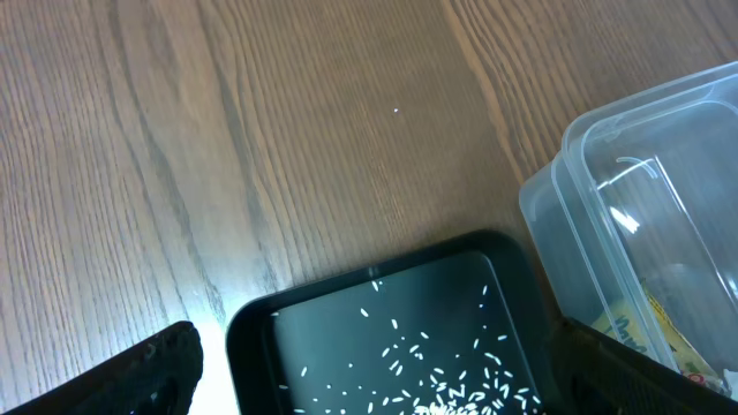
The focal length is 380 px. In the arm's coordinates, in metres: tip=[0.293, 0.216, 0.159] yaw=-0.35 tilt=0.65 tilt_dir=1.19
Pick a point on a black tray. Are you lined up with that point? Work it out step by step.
Black tray: pixel (303, 329)
Where the gripper would land if it went straight down: (364, 304)
Offset right in the image ≈ -0.042 m
Offset up in the image ≈ -0.016 m
Image right, in the arm's axes = (cos(yaw), sin(yaw)) = (cos(-0.35), sin(-0.35)) = (0.939, -0.343)
Image up, in the arm's axes = (-sin(yaw), cos(yaw)) = (0.343, 0.939)
Move = offset right * image right + offset up * image up = -0.042 * (0.939, -0.343) + (-0.016) * (0.343, 0.939) = (-0.045, -0.001) m
New position = tip + move = (0.293, 0.216) + (-0.045, -0.001) = (0.248, 0.215) m
Length of the move = sqrt((-0.045)^2 + (-0.001)^2) = 0.045 m
Lined up (within 0.02 m)? 0.045 >= 0.02, so no
